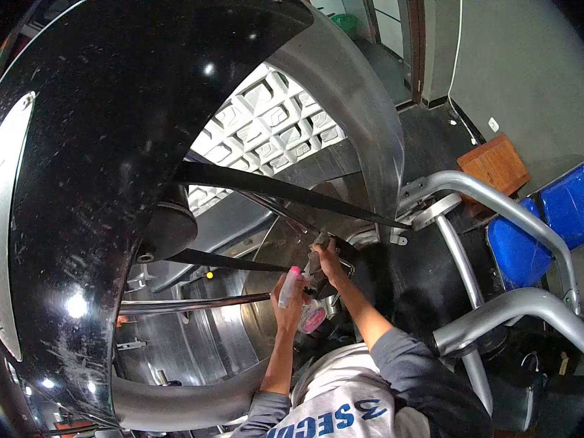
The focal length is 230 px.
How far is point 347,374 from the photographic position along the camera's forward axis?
38.2 centimetres

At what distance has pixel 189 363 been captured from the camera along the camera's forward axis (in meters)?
1.61

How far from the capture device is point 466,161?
0.86 metres

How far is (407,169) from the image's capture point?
4.478 ft

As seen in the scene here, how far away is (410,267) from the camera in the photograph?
1171mm

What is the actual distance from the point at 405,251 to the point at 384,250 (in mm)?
127

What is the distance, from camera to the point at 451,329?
0.872 feet

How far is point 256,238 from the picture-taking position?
57.16 inches

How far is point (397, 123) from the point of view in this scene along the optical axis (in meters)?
0.29

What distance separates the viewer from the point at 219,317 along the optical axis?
158.8cm

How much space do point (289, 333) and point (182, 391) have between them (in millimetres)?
232

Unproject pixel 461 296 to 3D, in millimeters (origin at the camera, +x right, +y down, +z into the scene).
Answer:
(994, 439, 973)

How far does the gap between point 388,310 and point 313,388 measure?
976 millimetres

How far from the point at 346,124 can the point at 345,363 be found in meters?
0.47

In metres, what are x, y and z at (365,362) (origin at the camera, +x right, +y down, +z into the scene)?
(0.161, 0.309, 0.395)

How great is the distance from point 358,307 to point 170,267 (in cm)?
112.3

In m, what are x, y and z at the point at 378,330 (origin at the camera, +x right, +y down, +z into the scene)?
(0.177, 0.227, 0.394)
